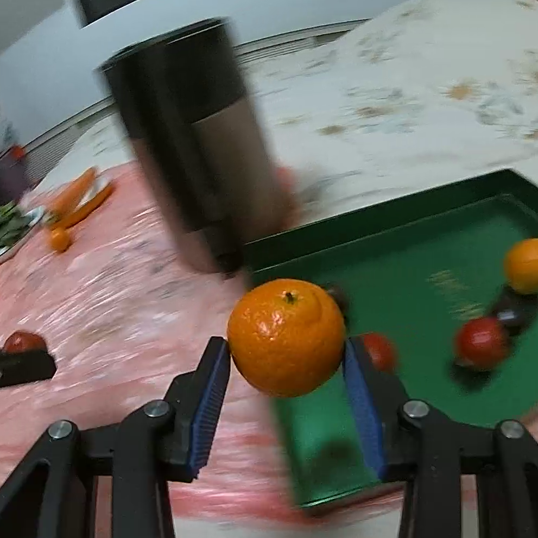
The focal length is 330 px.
Query: From the viewpoint of someone facing the lens, which side is the red fruit at column 480, row 343 on when compared to the orange at column 287, row 330, left or right?
Result: Left
Query: Would it be false to say the orange at column 287, row 330 is to the right of the red fruit at column 480, row 343 from the camera's view?
Result: Yes
Query: Is the horizontal gap from the green tray at column 417, row 262 to the right edge bigger than half the image width?
Result: No
